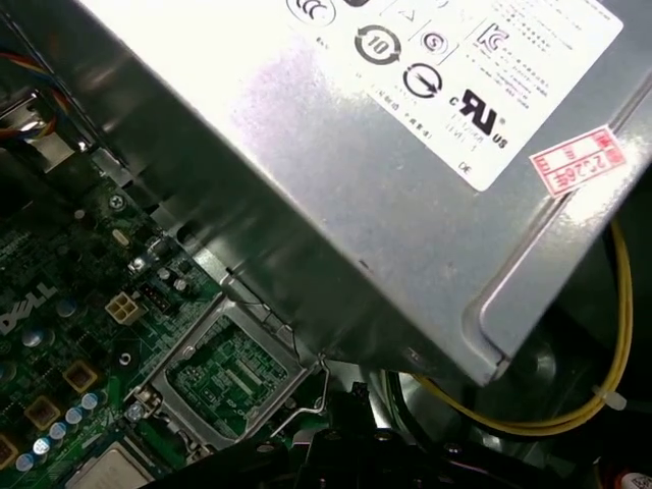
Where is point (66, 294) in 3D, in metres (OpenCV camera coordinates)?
(-0.113, 0.020, 0.173)

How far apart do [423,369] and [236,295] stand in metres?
0.135

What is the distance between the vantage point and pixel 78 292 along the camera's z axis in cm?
17.5

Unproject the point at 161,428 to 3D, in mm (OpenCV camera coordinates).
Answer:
(-68, 74, 165)

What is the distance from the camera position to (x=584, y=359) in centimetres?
20.9

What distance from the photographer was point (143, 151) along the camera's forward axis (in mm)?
113

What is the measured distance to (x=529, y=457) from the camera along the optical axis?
19.2cm

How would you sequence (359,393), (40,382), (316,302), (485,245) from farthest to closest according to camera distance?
(40,382)
(359,393)
(316,302)
(485,245)

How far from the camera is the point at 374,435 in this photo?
110mm

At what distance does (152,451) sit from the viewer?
16.3 cm

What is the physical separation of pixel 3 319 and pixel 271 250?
0.508 ft

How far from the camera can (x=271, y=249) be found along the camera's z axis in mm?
81

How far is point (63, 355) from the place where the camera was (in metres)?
0.168

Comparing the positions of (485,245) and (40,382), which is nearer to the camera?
(485,245)

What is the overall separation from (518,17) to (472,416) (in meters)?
0.132

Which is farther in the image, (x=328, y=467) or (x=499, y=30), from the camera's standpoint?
(x=328, y=467)

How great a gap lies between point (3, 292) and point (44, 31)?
0.434 feet

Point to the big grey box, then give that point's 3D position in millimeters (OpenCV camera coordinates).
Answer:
(335, 142), at (1, -14, 53)
